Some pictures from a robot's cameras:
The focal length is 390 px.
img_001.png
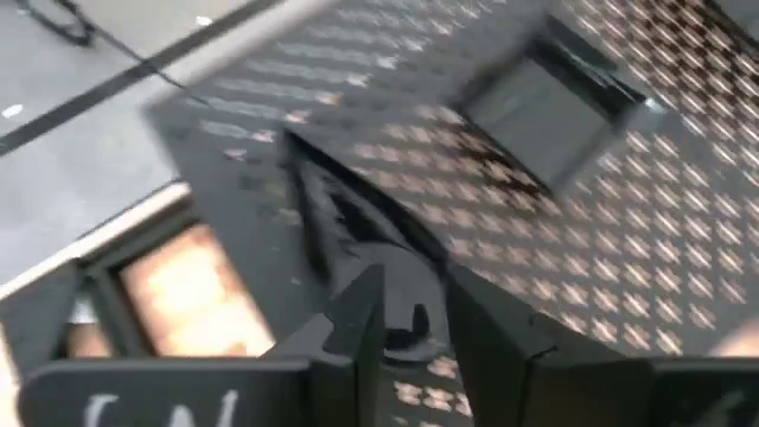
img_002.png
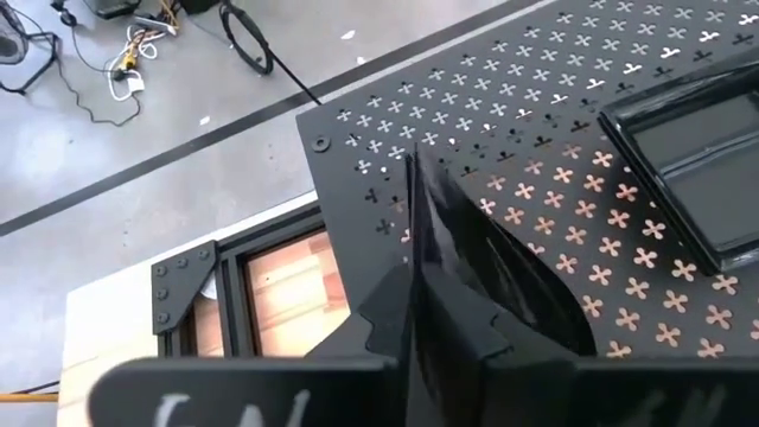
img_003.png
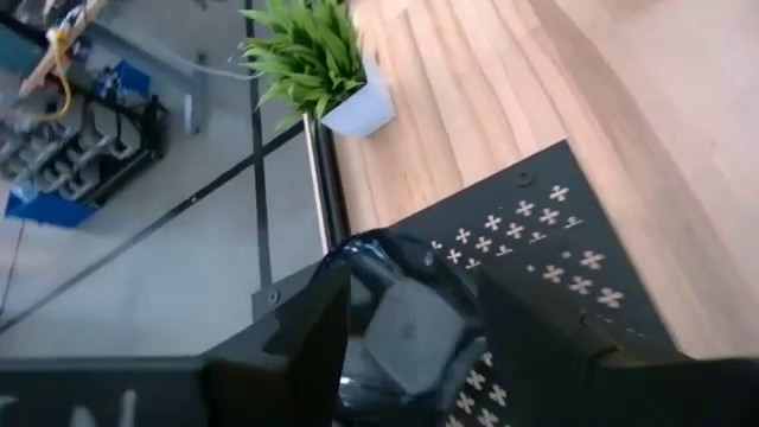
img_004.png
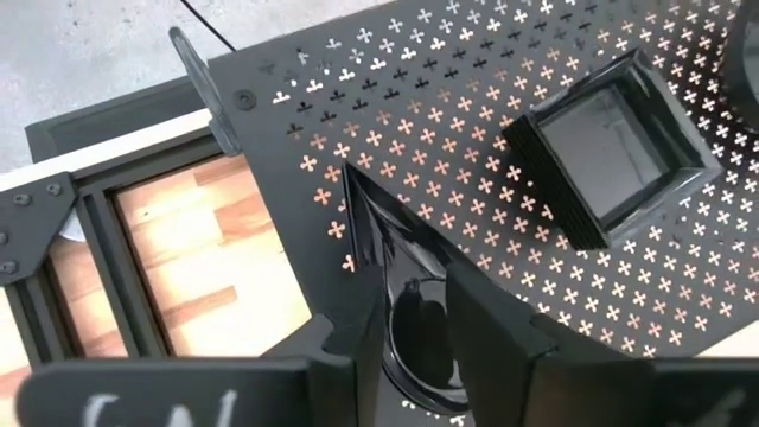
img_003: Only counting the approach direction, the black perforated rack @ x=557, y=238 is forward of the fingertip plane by 2.0 inches.
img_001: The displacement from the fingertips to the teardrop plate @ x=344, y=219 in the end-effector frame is 1.0 inches to the left, 0.1 inches up and 1.8 inches forward.
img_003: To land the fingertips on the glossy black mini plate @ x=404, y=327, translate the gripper 0.1 inches to the left, 1.6 inches down and 1.4 inches forward.
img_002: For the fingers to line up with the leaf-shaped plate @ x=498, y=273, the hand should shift 1.1 inches to the right.
